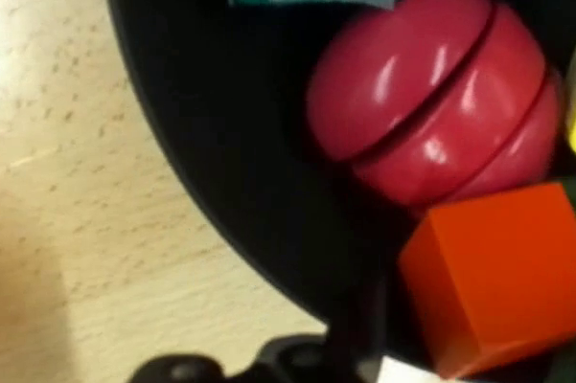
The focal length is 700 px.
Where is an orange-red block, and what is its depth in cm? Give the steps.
Location: (499, 271)
Edge pixels: (475, 199), (529, 355)
Size in the image = sqrt((529 - 475)**2 + (355 - 199)**2) = 165 px
True size ~ 3.4 cm
Depth = focal length * true size / size in the image = 700 * 3.4 / 165 = 14.4 cm
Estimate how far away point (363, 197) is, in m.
0.174
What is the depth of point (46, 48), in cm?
19.4
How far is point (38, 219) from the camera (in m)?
0.214
